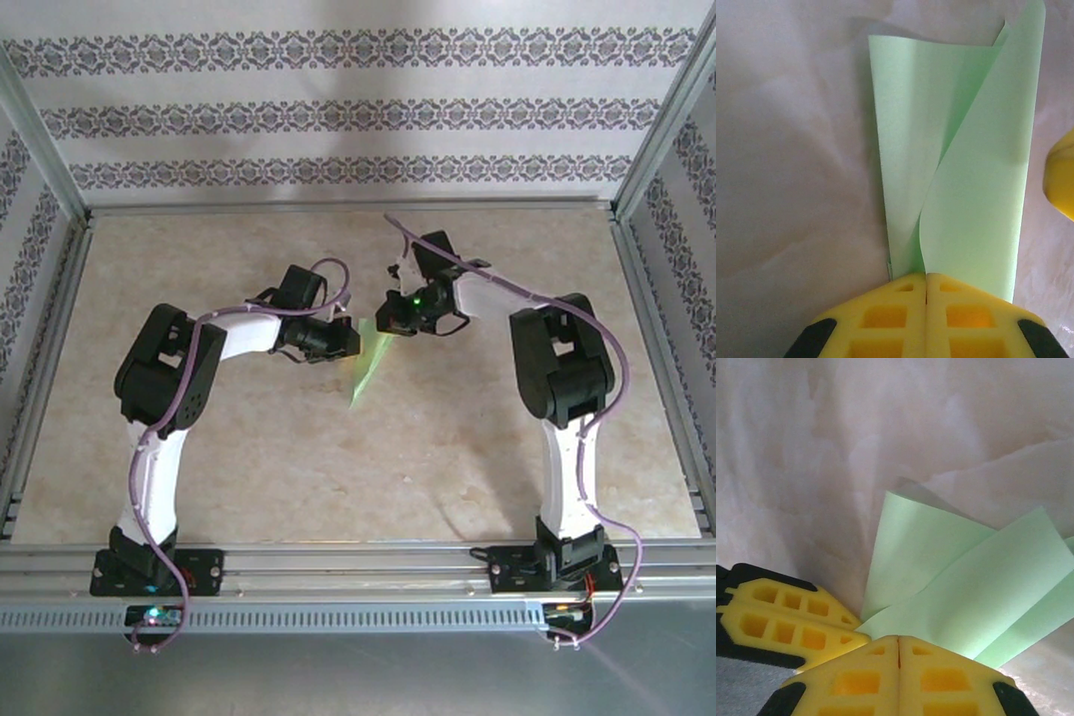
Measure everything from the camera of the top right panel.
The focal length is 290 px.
Right now, the paper plane at 977,209 is 3 cm from the gripper tips.
